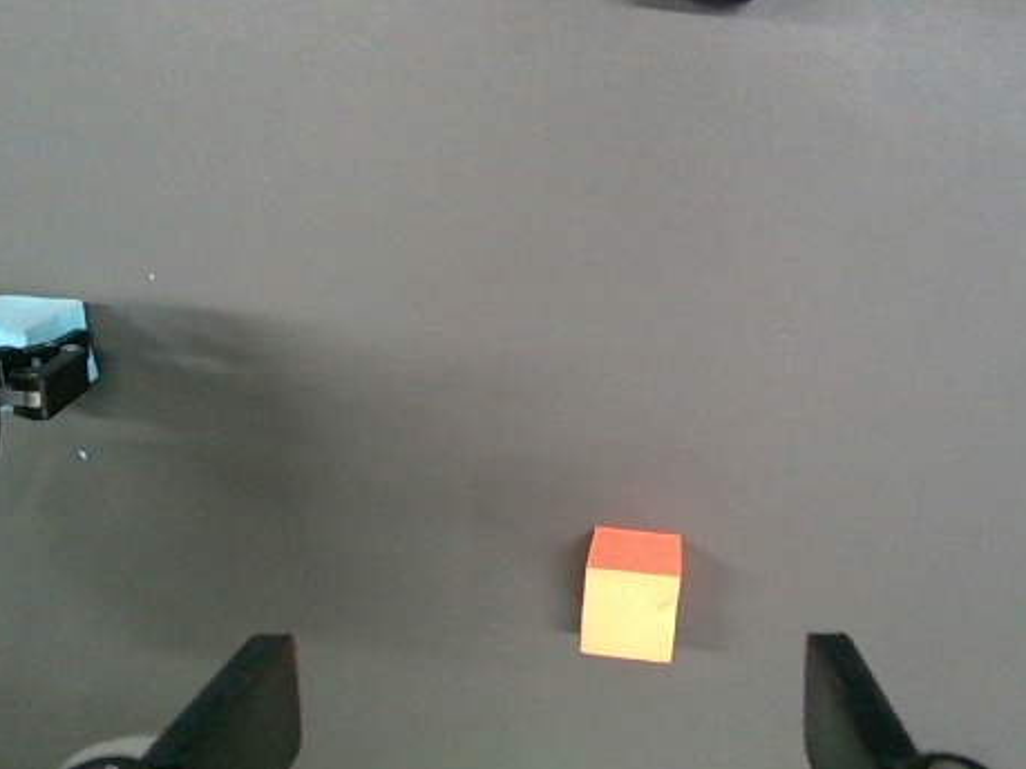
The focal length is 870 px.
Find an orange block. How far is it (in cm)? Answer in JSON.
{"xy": [633, 568], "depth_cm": 55.7}
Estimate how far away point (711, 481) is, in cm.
59.2
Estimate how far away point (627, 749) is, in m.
0.647
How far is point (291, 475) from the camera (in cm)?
61.8
